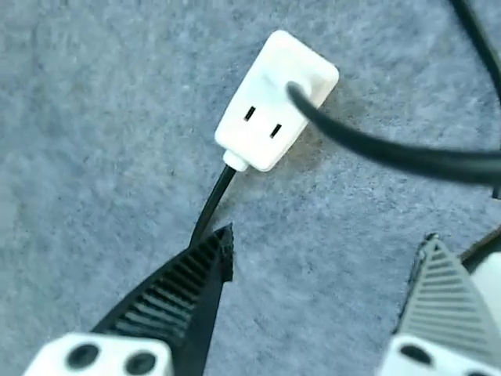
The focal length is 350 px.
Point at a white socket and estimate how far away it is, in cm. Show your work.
Position in the image: (274, 103)
Opposite edges: (229, 165), (310, 49)
Size in pixels = √((310 − 229)² + (165 − 49)²) = 141 px
Actual size ≈ 6.0 cm
Depth = focal length × actual size ÷ size in pixels = 350 × 6.0 ÷ 141 = 14.9 cm
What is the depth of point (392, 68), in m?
0.150
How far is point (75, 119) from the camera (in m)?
0.191
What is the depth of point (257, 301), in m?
0.206
